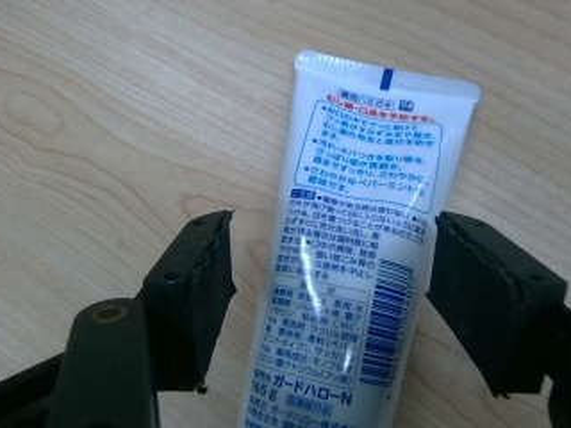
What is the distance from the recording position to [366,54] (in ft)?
0.45

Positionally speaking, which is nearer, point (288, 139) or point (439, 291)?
point (439, 291)

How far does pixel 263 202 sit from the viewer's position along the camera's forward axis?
0.13 m

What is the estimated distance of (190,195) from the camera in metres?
0.14

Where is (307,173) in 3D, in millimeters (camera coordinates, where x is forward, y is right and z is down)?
(125, 7, -13)

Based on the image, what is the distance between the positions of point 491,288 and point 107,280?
12.0 centimetres

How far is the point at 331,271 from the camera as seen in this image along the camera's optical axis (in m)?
0.12

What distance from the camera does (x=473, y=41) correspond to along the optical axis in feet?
0.44

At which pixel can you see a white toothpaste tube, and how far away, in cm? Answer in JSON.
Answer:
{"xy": [359, 195], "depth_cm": 12.0}

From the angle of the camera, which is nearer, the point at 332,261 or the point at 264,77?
the point at 332,261

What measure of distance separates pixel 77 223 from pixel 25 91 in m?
0.05

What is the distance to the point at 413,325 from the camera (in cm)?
11.9

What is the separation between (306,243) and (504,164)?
2.86 inches

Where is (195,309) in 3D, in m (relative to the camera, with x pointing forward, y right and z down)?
(0.071, -0.016, 0.017)

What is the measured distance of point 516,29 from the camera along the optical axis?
0.433 ft

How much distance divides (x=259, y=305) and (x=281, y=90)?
0.07 metres

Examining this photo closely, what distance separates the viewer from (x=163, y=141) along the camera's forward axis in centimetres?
13.9
